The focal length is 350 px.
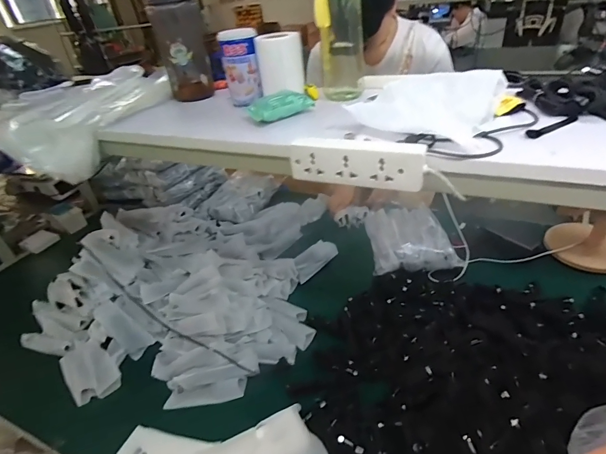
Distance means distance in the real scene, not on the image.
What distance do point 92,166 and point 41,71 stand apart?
1.553 ft

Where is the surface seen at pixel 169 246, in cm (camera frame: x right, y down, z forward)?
(-35.4, 5.3, 95.9)

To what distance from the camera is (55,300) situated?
2.964ft

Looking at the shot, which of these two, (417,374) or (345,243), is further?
(345,243)

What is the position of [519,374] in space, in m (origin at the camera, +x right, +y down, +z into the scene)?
(0.365, 0.247, 0.582)

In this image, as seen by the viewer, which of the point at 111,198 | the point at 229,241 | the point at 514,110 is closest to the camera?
the point at 514,110

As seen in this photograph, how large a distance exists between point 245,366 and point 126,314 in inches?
13.10

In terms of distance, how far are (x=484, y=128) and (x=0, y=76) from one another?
3.414ft

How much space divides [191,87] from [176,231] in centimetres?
47.1

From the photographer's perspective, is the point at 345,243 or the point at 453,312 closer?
the point at 453,312

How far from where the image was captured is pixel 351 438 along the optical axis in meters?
0.597

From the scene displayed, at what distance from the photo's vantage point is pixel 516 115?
0.476 metres

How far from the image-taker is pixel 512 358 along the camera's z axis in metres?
0.600

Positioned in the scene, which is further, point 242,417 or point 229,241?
point 229,241

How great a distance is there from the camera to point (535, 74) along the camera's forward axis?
86.85 inches

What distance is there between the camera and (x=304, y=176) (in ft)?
1.548

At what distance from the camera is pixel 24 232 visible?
1252 mm

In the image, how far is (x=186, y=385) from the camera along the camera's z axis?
28.11 inches

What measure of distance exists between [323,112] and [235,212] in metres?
0.635

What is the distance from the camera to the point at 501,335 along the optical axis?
622 mm

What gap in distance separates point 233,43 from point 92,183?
1.046m

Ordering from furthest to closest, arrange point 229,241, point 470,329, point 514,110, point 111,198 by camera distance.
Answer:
1. point 111,198
2. point 229,241
3. point 470,329
4. point 514,110

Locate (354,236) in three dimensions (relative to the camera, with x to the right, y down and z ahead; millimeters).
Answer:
(166, 30, 1132)
